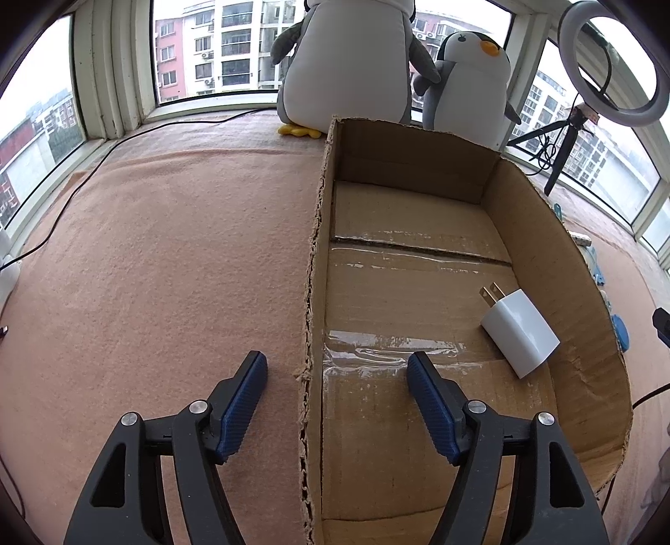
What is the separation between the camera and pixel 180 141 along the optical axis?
0.272m

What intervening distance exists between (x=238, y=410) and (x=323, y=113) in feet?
1.019

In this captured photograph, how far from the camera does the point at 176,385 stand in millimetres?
108

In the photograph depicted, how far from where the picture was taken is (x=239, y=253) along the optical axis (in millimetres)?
162

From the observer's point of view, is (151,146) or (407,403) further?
(151,146)

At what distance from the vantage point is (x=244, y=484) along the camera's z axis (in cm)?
8.6

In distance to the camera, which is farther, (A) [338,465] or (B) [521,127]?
(B) [521,127]

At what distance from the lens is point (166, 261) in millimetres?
151

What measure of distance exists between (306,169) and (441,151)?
0.420 ft

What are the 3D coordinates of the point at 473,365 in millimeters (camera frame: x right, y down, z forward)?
(79, 46, 129)

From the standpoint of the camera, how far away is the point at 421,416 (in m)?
0.110

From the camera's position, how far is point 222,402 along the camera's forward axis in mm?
76

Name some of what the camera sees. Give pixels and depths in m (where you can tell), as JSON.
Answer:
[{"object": "white plug adapter", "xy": [520, 331], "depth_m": 0.116}, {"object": "black cable", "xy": [86, 180]}, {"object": "cardboard box", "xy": [545, 235], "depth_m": 0.147}]

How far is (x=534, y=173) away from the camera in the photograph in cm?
38.7

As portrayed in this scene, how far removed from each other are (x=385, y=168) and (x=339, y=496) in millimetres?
235

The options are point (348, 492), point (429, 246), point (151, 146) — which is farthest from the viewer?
point (151, 146)

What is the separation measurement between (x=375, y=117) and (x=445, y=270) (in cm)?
22.2

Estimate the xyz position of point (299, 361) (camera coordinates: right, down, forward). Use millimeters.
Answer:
(-19, 38, 126)
